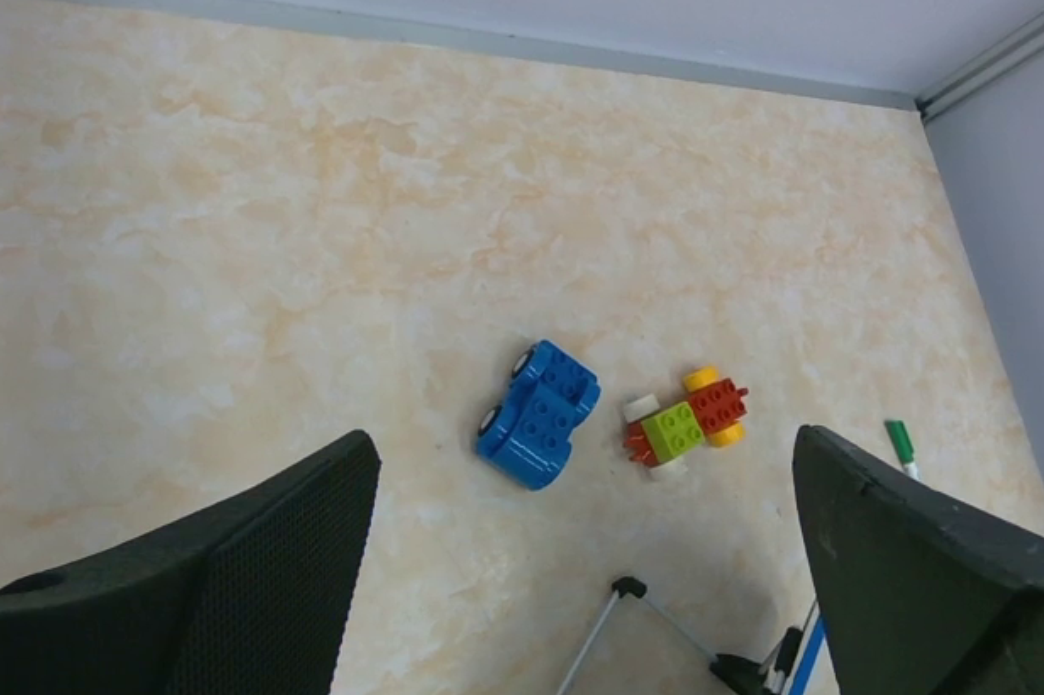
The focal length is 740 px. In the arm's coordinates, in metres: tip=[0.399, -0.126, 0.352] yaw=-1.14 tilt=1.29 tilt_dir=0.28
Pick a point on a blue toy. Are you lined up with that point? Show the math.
Blue toy: at (526, 429)
Where the gripper would land if it went straight down: (321, 573)
Gap right in the picture ≈ 0.106 m
Gap up in the picture ≈ 0.090 m
Picture right, in the arm's axes = (cos(yaw), sin(yaw)) = (cos(-1.14), sin(-1.14)) = (0.418, -0.909)
Picture up, in the arm's axes = (-sin(yaw), cos(yaw)) = (0.909, 0.418)
Move = gap right * picture right + gap up * picture up = 0.106 * (0.418, -0.909) + 0.090 * (0.909, 0.418) = (0.126, -0.059) m
New position = tip + move = (0.399, -0.126) + (0.126, -0.059) = (0.525, -0.185) m
Length of the move = sqrt(0.126^2 + (-0.059)^2) = 0.139 m
Lined up (within 0.02 m)? 0.139 >= 0.02, so no
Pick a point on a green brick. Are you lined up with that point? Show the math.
Green brick: at (675, 434)
Where the gripper would land if it went straight down: (321, 573)
Gap right in the picture ≈ 0.215 m
Gap up in the picture ≈ 0.099 m
Picture right, in the arm's axes = (cos(yaw), sin(yaw)) = (cos(-1.14), sin(-1.14)) = (0.418, -0.909)
Picture up, in the arm's axes = (-sin(yaw), cos(yaw)) = (0.909, 0.418)
Move = gap right * picture right + gap up * picture up = 0.215 * (0.418, -0.909) + 0.099 * (0.909, 0.418) = (0.180, -0.154) m
New position = tip + move = (0.399, -0.126) + (0.180, -0.154) = (0.579, -0.280) m
Length of the move = sqrt(0.180^2 + (-0.154)^2) = 0.237 m
Lined up (within 0.02 m)? 0.237 >= 0.02, so no
